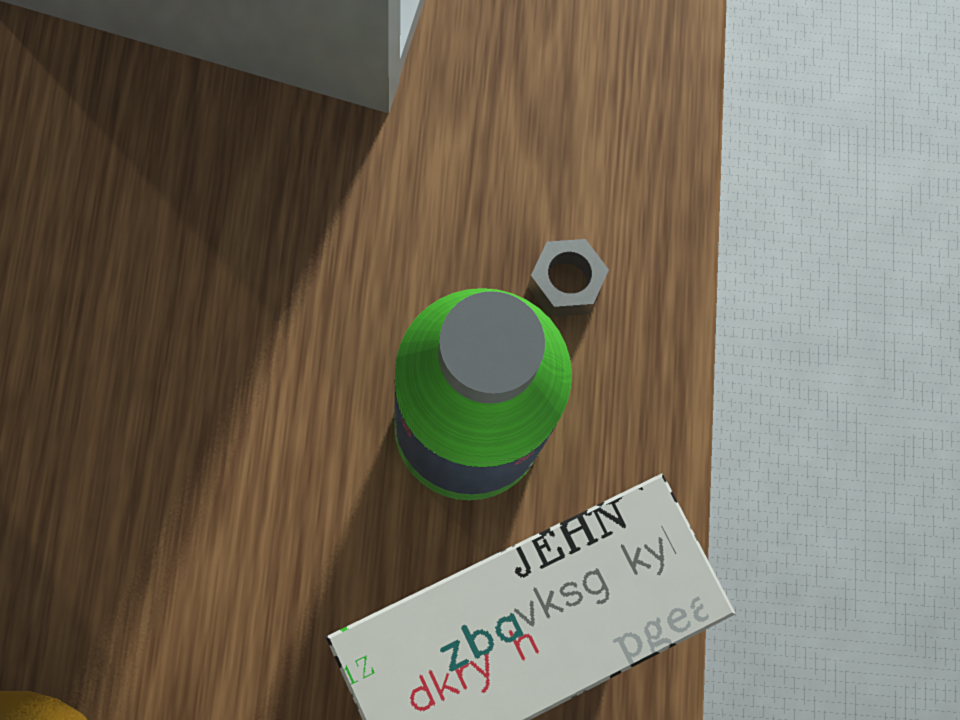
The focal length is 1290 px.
**Question:** Estimate depth: the nut at column 575, row 257.
(A) 292 millimeters
(B) 173 millimeters
(C) 492 millimeters
**Answer:** (C) 492 millimeters

**Question:** I'd like to know the distance between point column 437, row 417 and the bottle at column 478, row 392.
**Answer:** 28 millimeters

**Question:** Pick the nearer of the box at column 538, row 617 and the bottle at column 478, row 392.
(A) the box
(B) the bottle
**Answer:** (A) the box

**Question:** What depth would a depth sensor at the camera report for point column 359, row 302?
(A) 284 millimeters
(B) 847 millimeters
(C) 491 millimeters
**Answer:** (C) 491 millimeters

